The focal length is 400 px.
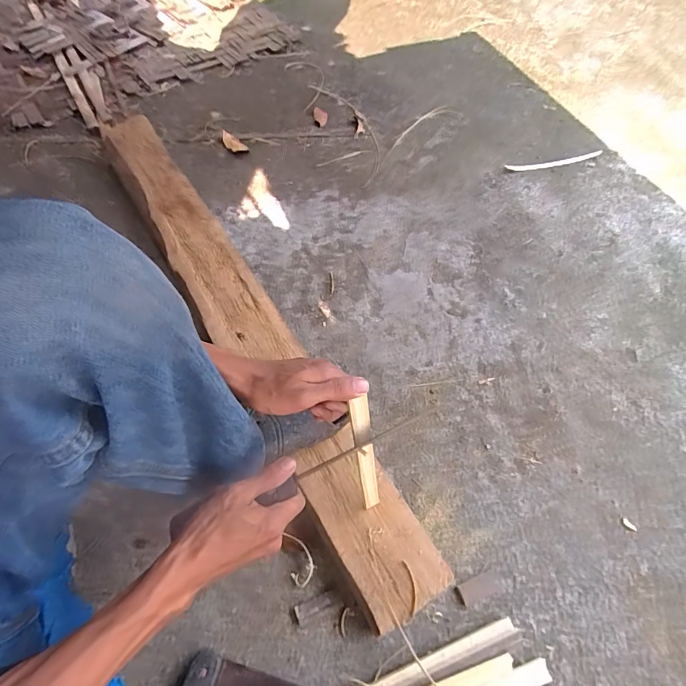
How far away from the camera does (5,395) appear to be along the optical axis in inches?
6.36

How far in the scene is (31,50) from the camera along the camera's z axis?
1123 millimetres

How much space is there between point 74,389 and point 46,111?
1206 millimetres

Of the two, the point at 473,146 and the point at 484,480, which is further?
the point at 473,146

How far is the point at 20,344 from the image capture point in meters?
0.159

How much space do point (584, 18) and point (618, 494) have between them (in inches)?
65.46

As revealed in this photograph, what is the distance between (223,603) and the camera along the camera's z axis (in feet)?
1.739

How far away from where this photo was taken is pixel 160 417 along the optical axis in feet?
0.836

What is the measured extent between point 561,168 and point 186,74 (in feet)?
3.453

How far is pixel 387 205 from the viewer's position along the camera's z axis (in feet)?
3.069

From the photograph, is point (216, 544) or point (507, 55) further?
point (507, 55)

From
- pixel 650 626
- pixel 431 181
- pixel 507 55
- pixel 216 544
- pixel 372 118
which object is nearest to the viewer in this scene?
pixel 216 544

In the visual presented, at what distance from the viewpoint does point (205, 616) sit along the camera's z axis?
52.0 centimetres

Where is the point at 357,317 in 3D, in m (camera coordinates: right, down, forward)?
(0.029, -0.049, 0.778)

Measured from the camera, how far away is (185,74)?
3.748 feet

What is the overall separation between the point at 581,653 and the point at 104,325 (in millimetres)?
674

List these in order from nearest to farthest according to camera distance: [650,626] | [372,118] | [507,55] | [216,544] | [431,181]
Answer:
1. [216,544]
2. [650,626]
3. [431,181]
4. [372,118]
5. [507,55]

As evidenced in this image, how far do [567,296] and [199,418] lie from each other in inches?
30.19

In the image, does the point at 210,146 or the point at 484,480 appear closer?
the point at 484,480

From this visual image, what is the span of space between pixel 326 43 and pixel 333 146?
495mm

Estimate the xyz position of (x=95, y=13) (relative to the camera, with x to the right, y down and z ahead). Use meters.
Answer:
(-0.746, -0.992, 1.213)

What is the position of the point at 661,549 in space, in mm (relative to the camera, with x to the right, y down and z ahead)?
(465, 301, 587)

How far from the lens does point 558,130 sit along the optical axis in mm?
1079
